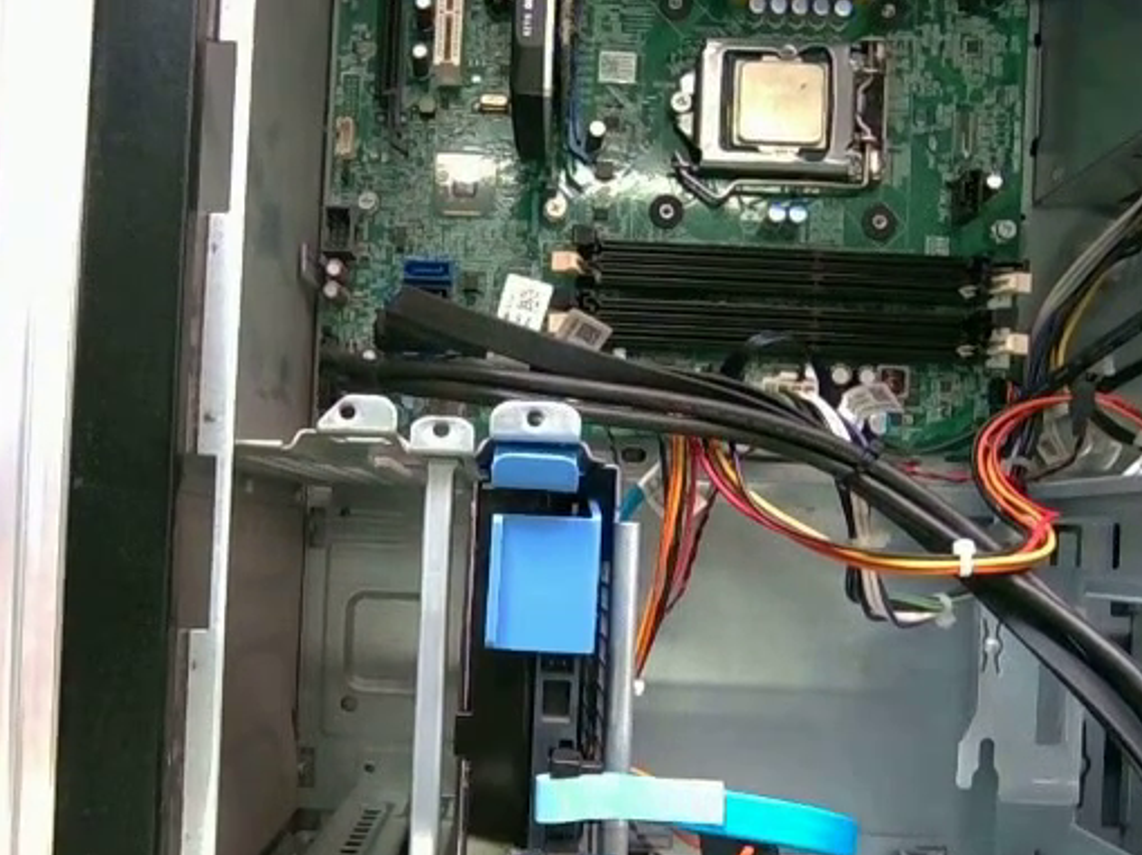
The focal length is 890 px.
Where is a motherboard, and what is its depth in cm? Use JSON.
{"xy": [678, 176], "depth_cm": 31.0}
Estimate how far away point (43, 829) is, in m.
0.329
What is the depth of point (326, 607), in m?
0.325
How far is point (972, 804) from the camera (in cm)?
32.2
